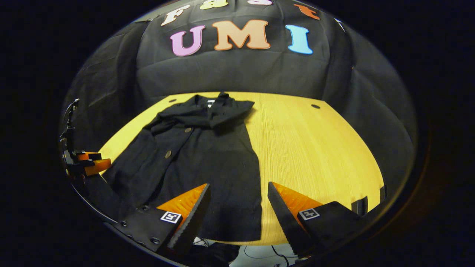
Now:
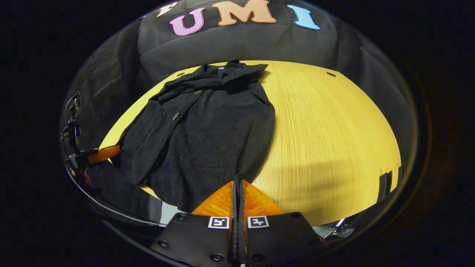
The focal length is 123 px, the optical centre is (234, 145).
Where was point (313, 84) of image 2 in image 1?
[295, 121]
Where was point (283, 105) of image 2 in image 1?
[263, 148]
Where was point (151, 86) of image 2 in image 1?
[143, 108]
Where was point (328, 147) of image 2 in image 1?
[299, 187]
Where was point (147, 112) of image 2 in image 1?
[140, 141]
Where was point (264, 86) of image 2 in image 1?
[248, 128]
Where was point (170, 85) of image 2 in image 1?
[162, 116]
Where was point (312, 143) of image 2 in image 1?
[284, 185]
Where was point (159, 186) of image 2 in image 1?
hidden
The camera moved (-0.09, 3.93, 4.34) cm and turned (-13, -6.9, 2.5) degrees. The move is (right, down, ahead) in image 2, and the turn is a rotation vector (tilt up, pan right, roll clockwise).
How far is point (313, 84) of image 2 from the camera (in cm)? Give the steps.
Match in image 1: (295, 121)
Lens distortion: too large to triangulate
Estimated depth ~ 31.1 cm
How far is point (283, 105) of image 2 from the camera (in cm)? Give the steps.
Match in image 1: (263, 148)
Lens distortion: too large to triangulate
Estimated depth ~ 24.4 cm
